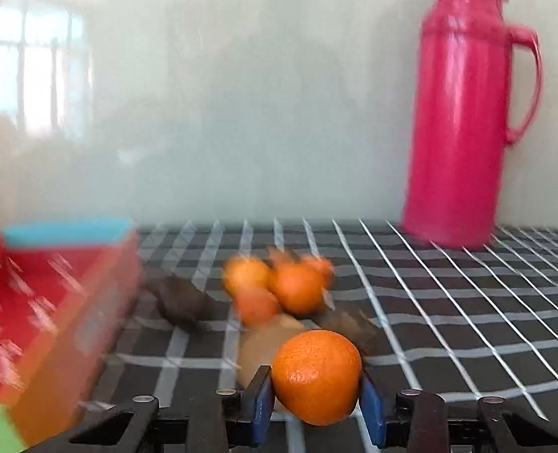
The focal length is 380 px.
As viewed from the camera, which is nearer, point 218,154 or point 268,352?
point 268,352

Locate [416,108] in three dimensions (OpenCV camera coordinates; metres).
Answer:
(0.177, -0.161, 0.458)

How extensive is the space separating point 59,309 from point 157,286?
10.7 centimetres

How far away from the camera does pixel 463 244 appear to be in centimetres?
44.1

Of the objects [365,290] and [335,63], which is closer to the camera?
[365,290]

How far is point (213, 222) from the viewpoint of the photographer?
1.702 feet

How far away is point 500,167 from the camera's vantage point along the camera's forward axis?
42.9 cm

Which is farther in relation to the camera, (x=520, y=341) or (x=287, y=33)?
(x=287, y=33)

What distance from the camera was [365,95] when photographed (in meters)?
0.506

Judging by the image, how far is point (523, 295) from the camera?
1.044 ft

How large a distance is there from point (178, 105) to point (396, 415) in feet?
1.646

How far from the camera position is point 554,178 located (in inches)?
21.26

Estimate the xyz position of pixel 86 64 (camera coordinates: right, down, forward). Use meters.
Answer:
(-0.290, -0.251, 0.473)

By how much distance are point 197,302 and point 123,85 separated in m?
0.379

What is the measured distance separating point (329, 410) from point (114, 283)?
0.676 feet

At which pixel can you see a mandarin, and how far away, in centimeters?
(317, 377), 11.5 centimeters

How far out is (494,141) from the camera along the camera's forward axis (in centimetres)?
41.1

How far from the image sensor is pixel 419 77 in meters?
0.443
